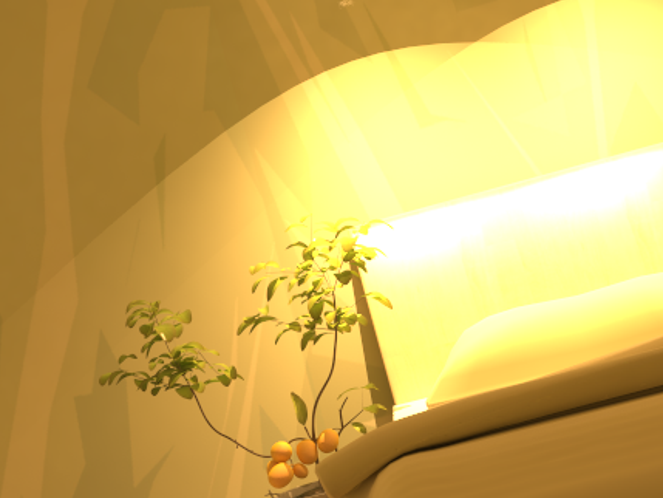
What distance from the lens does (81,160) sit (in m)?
4.07

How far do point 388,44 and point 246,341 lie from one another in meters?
0.96

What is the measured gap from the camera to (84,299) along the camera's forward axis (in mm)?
4059

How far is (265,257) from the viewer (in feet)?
13.3

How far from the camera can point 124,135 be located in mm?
4064

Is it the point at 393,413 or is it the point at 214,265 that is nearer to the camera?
the point at 393,413

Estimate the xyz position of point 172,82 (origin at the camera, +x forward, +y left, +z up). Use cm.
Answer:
(406, 47, 50)

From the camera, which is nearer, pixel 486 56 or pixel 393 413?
pixel 393 413

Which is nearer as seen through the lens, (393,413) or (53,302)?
(393,413)

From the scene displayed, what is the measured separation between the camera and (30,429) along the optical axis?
4.06 meters

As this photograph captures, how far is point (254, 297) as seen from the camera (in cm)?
404

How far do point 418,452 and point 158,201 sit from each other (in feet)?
5.94

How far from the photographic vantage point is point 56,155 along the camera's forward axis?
407 centimetres

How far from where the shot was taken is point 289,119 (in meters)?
4.05

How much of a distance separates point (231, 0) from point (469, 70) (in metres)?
0.72

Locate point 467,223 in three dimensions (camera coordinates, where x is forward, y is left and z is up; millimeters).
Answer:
(3926, -376, 72)

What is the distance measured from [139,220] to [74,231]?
7.9 inches

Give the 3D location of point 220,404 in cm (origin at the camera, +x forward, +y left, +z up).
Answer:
(404, 33, -46)

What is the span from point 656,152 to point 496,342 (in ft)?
2.96

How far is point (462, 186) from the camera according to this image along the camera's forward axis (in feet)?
13.2

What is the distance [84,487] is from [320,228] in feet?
3.44
